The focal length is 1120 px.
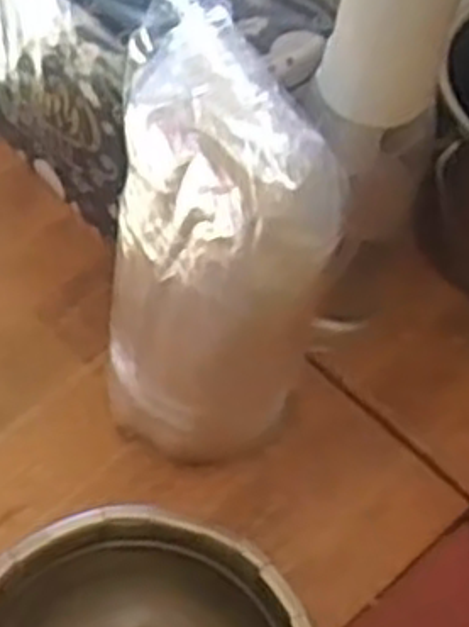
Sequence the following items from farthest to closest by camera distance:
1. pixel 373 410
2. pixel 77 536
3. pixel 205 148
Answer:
pixel 373 410
pixel 77 536
pixel 205 148

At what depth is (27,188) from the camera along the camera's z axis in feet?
2.27

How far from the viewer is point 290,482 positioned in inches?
23.77

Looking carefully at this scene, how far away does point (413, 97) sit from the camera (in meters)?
0.50

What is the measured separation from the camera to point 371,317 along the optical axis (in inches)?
25.99

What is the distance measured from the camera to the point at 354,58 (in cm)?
49.4

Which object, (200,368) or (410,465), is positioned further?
(410,465)

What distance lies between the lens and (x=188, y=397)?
547 mm

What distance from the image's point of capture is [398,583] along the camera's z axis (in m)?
0.58

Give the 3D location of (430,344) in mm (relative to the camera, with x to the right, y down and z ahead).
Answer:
(112, 19, 662)

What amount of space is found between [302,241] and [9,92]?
0.989 feet

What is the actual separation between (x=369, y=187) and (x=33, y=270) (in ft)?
0.66

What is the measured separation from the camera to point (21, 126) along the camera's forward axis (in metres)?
0.68

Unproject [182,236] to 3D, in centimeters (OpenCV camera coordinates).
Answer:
(-2.2, -3.1, 46.6)

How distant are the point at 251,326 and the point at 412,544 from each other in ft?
0.59

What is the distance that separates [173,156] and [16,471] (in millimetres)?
224

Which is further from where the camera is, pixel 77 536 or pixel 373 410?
pixel 373 410

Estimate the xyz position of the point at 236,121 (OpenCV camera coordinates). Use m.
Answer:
(0.000, -0.071, 0.427)

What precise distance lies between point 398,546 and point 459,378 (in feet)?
0.38

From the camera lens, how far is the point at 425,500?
1.969 ft

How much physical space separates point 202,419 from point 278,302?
12.0 cm

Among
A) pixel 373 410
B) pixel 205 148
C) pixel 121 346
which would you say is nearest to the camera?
pixel 205 148
